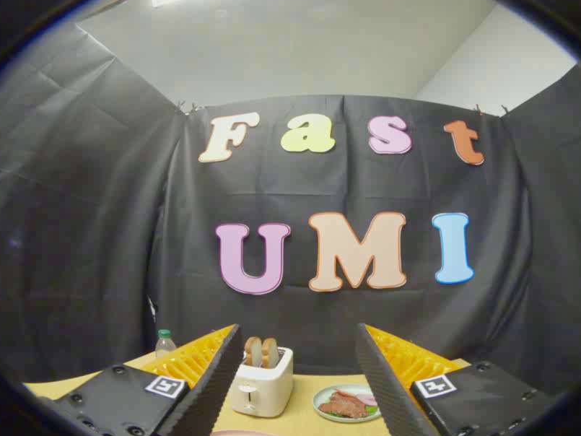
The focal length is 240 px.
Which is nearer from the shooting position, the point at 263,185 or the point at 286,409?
the point at 286,409

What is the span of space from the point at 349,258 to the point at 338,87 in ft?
6.507

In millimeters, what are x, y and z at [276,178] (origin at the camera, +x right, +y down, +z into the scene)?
(-58, -187, 968)

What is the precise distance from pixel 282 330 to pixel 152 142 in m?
1.157

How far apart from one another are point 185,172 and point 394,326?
1181 millimetres

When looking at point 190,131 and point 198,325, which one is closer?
point 198,325

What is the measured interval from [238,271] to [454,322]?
2.794 ft

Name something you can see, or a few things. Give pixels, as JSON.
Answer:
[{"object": "table", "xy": [315, 427]}]

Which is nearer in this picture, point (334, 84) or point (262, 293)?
point (262, 293)

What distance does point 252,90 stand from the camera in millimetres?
1975

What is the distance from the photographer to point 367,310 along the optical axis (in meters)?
0.732

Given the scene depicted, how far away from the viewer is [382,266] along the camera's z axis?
768 mm

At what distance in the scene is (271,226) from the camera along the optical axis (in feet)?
2.958

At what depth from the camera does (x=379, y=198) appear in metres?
0.852

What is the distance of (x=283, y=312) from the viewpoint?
31.28 inches

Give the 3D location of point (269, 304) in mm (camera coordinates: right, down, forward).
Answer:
(-81, 364, 813)

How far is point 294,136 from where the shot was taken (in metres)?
1.026

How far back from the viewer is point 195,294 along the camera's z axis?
88.4 centimetres
